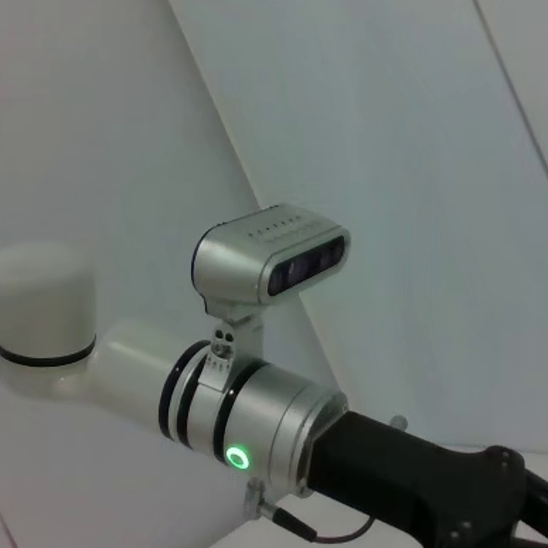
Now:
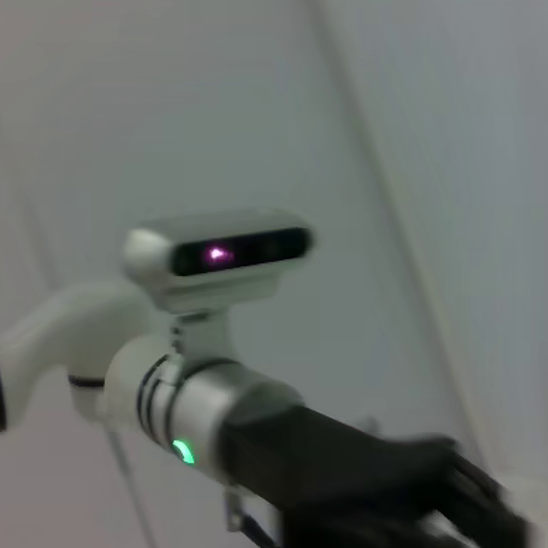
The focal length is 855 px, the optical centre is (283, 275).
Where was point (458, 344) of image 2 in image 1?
[322, 323]
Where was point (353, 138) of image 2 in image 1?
[196, 126]
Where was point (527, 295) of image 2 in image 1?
[380, 267]
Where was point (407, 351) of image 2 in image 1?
[274, 335]
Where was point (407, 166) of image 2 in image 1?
[253, 150]
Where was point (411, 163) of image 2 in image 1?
[256, 147]
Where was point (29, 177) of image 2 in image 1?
out of view
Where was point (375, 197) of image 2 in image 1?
[226, 184]
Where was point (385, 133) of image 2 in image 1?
[228, 119]
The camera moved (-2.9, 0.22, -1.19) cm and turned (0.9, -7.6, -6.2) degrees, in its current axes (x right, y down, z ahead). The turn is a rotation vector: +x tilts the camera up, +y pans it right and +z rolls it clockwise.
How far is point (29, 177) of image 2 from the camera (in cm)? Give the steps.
Same point in image 1: out of view, so can't triangulate
Depth by eye ≈ 81.9 cm
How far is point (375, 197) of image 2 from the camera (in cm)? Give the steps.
Same point in image 1: (226, 184)
Lens distortion: small
Corrected for the turn = (226, 184) rotated by (-0.9, 7.6, 6.2) degrees = (349, 198)
Shift in x = 349 − 375 = -26 px
Pixels from centre = 349 − 283 = 66 px
Depth = (focal length × move right − pixels from centre × move ahead) / shift = (855 × (-2.9) − 66 × (-1.19)) / (-26) = (-2479.5 − (-78.54)) / (-26) = -2400.96 / (-26) = 92.3 cm
